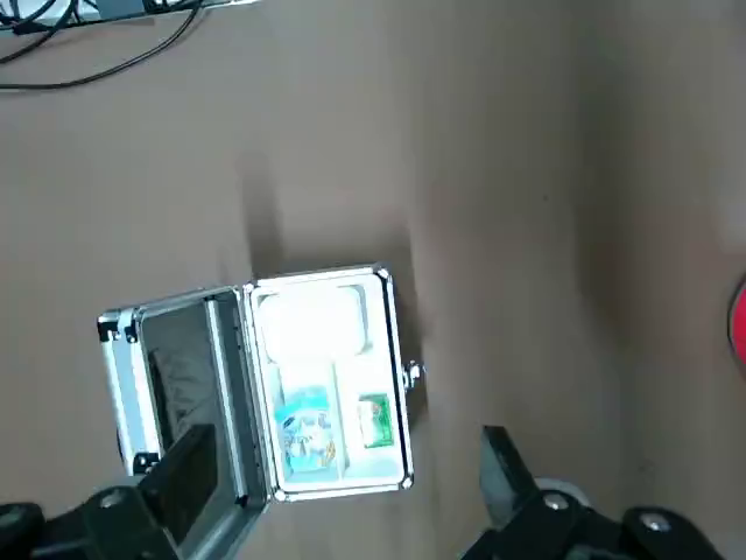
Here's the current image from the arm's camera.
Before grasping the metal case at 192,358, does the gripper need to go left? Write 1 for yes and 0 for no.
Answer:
1
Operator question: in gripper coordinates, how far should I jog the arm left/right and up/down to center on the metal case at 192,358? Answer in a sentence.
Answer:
Move the gripper 0.174 m left and 0.055 m down.
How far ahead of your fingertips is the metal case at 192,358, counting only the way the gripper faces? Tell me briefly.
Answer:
Estimated 0.275 m.
